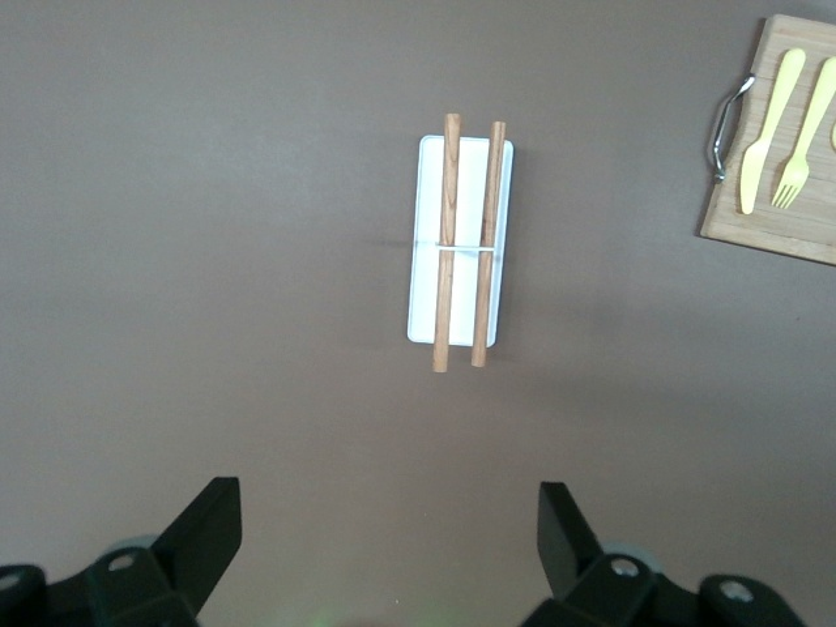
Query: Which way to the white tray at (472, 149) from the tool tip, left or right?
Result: right
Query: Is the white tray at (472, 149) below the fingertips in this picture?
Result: no
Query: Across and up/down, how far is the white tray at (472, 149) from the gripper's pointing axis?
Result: 6.2 centimetres right; 20.7 centimetres up
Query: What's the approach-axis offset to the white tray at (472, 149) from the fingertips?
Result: approximately 38.4 centimetres
